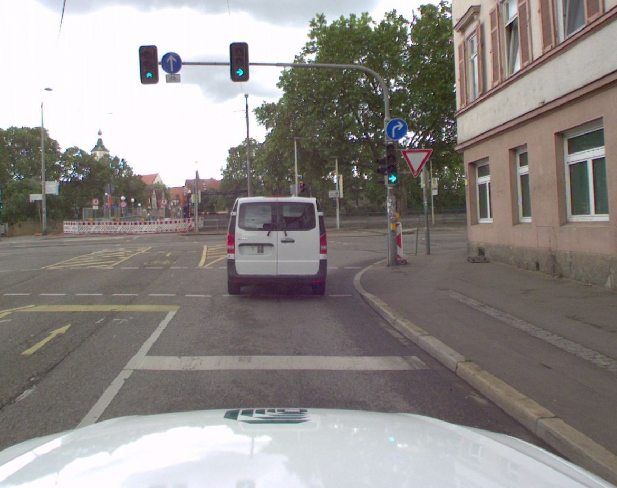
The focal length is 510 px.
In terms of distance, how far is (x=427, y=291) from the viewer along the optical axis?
9.64m

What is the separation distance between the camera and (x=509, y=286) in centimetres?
1004

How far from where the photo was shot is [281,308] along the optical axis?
27.4ft

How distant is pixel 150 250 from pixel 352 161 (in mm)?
35639

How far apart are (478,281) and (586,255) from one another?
193 centimetres

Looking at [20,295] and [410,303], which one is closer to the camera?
[410,303]

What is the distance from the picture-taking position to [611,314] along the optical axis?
7.40 meters

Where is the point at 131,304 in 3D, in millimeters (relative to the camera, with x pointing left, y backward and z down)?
(2986, -8315, 991)

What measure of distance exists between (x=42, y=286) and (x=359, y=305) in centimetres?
663

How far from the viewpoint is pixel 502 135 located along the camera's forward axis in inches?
524

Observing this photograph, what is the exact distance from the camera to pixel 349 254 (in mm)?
18514

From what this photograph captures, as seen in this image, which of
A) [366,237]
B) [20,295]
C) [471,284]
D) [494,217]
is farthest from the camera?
[366,237]

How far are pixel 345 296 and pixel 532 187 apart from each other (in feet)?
17.6

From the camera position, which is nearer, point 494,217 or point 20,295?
point 20,295

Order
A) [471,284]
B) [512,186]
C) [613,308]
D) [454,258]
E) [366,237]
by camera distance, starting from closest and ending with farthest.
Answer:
[613,308] < [471,284] < [512,186] < [454,258] < [366,237]

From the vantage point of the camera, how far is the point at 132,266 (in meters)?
14.4

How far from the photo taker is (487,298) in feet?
29.2

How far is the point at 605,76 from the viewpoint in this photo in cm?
894

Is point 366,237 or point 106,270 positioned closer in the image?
point 106,270

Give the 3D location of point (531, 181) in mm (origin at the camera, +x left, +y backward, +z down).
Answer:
(-4914, -11966, -1419)

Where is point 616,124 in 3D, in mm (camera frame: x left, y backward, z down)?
(-5008, -8892, -1968)

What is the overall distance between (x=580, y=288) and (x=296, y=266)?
4976 mm

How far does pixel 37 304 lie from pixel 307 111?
105 feet
